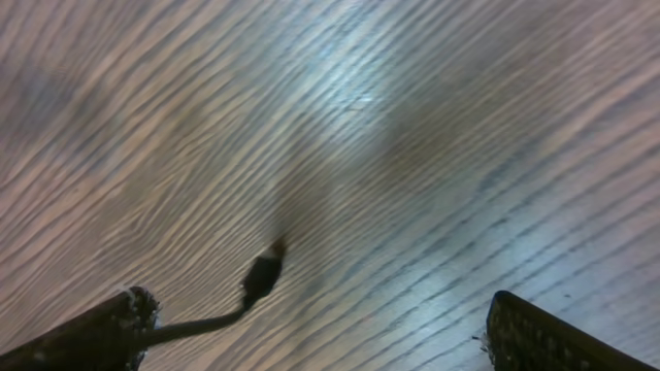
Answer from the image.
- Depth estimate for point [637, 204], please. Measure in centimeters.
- 14.3 cm
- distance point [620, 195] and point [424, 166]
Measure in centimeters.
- 8.3 cm
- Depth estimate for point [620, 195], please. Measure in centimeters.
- 14.3 cm
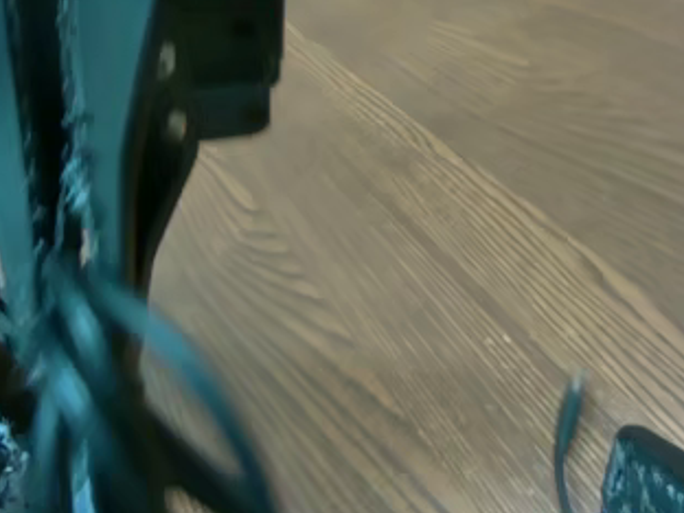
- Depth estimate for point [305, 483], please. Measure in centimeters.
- 41.9 cm
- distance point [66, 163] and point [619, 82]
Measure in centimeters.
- 56.3 cm
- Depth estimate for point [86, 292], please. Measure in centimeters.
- 11.3 cm
